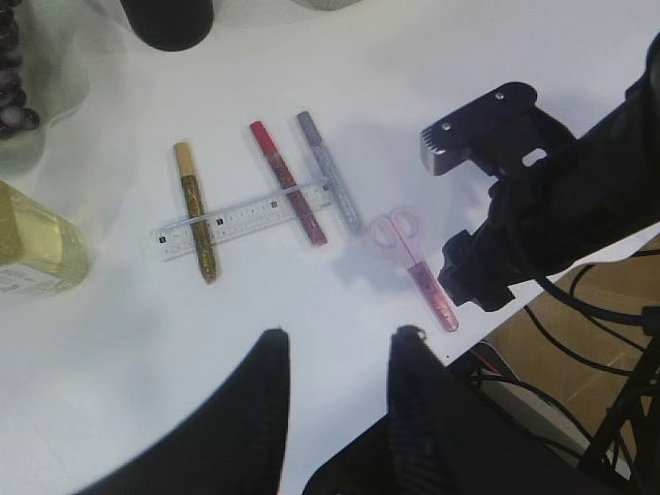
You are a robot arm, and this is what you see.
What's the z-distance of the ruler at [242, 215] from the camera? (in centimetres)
It's about 45.7 cm away.

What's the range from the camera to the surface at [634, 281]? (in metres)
It's roughly 1.246 m from the lens.

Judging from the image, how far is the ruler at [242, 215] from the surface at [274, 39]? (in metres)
~0.181 m

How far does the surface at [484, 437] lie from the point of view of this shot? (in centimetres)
I'd estimate 7.6 cm.

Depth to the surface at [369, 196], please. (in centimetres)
About 47.8 cm from the camera.

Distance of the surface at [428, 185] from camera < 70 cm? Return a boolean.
True

